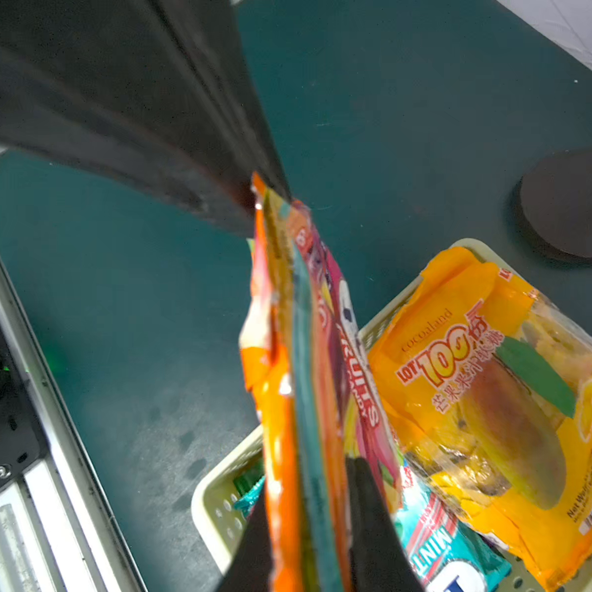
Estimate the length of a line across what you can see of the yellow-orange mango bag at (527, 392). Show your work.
Real span ≈ 13.7 cm
Opposite edges: (441, 495), (581, 330)
Span in the image = √((581 − 441)² + (495 − 330)²) = 216 px
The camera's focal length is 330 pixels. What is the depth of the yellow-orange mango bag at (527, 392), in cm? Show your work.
Distance = focal length × real span ÷ span in the image = 330 × 13.7 ÷ 216 = 20.9 cm
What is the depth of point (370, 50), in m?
0.475
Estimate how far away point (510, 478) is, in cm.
19.7
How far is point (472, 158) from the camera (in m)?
0.409
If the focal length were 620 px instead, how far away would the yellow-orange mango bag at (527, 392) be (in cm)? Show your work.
Distance = focal length × real span ÷ span in the image = 620 × 13.7 ÷ 216 = 39.3 cm
